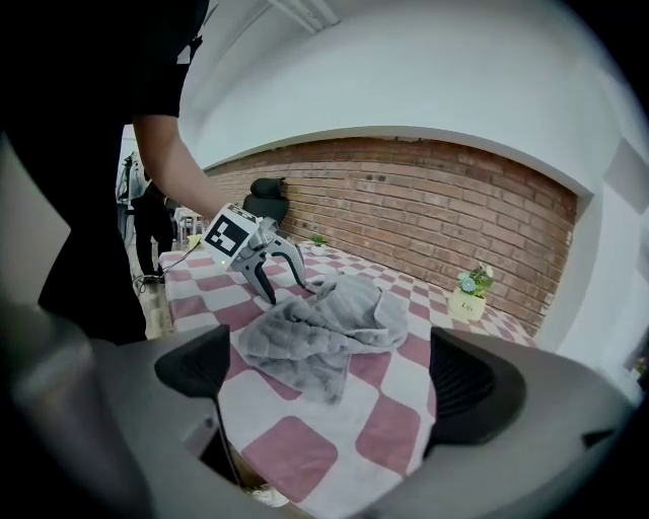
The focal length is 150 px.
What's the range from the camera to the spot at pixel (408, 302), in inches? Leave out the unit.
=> 16.9
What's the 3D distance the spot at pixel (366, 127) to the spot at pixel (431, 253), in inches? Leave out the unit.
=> 27.6
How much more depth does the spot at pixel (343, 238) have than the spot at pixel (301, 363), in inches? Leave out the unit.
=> 28.5
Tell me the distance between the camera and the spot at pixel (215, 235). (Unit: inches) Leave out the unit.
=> 8.0
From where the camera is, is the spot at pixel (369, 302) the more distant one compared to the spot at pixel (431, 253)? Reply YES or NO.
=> NO
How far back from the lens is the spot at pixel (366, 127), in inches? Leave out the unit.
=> 24.2
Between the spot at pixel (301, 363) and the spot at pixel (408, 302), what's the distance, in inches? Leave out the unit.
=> 15.0
